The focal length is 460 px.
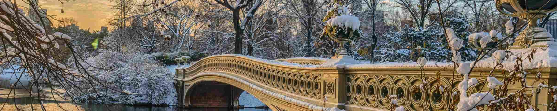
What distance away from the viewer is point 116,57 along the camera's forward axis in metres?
28.6

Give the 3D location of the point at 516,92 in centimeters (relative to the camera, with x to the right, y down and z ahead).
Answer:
(155, 24, 306)

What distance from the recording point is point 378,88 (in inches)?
232

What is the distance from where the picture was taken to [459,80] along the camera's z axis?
4404mm

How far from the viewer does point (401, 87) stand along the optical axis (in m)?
5.47

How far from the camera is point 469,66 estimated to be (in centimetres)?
283

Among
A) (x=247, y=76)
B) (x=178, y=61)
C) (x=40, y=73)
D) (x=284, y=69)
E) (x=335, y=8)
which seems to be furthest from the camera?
(x=178, y=61)

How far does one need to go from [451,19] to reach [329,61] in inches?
496

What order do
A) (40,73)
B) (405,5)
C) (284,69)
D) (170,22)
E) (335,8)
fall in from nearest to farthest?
1. (40,73)
2. (335,8)
3. (284,69)
4. (405,5)
5. (170,22)

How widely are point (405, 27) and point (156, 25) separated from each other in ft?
42.7

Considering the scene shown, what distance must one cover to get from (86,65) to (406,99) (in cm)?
2218

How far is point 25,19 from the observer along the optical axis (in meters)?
3.88

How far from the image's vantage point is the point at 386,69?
5.66 meters

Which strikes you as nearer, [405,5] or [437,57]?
[437,57]

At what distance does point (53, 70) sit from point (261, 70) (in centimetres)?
727

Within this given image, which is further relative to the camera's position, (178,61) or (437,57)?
(178,61)

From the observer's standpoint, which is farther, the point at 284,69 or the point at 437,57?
the point at 437,57

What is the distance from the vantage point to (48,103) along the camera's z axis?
832 inches

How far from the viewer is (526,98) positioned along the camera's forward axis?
2.93 m

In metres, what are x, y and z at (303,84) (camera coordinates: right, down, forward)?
(0.46, 0.54, 8.49)

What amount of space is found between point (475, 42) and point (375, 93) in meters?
2.44

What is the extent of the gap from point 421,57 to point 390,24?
30125 mm

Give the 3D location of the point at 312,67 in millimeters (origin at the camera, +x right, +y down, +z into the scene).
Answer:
(566, 199, 7691)
